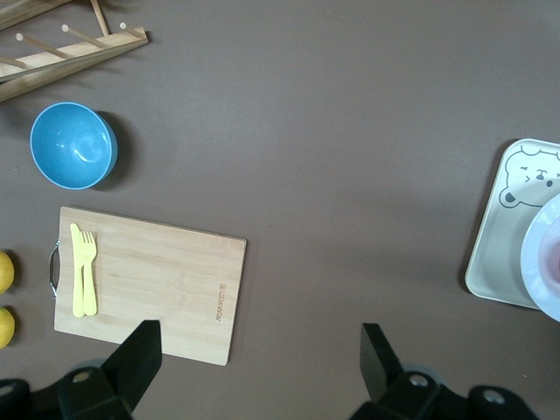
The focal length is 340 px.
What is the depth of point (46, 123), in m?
0.532
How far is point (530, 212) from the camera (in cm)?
54.5
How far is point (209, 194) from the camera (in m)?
0.578
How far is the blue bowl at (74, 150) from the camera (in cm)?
54.1
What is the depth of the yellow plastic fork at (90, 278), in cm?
62.7
